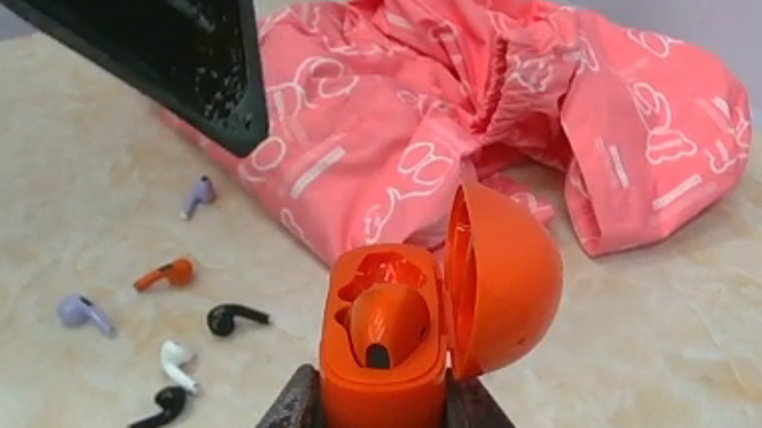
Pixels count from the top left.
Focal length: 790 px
What's the actual width across the lid at (501, 256) in mm? Answer in JSON. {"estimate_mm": 19}
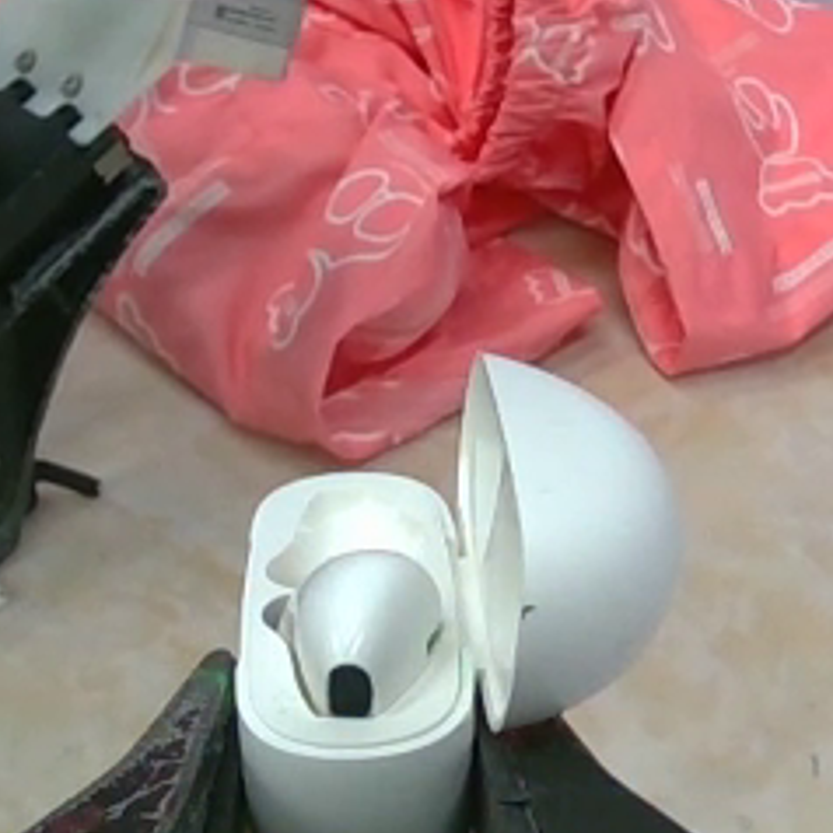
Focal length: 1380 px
What's the actual width across the seated white earbud at (362, 624) in mm? Answer in JSON. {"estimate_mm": 13}
